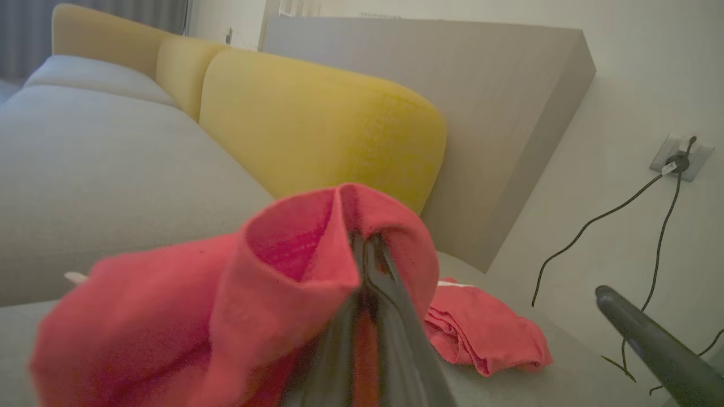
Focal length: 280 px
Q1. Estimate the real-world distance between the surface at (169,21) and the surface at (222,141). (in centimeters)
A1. Around 265.8 centimeters, point to point.

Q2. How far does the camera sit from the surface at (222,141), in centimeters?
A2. Roughly 104.7 centimeters from the viewpoint.

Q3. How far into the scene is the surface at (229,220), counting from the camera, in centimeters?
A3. It's 50.9 centimeters away.

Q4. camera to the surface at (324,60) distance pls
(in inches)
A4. The camera is 44.4 inches from the surface at (324,60).

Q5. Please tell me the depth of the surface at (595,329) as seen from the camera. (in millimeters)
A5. About 717 millimeters.

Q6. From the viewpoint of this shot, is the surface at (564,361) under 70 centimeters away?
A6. yes

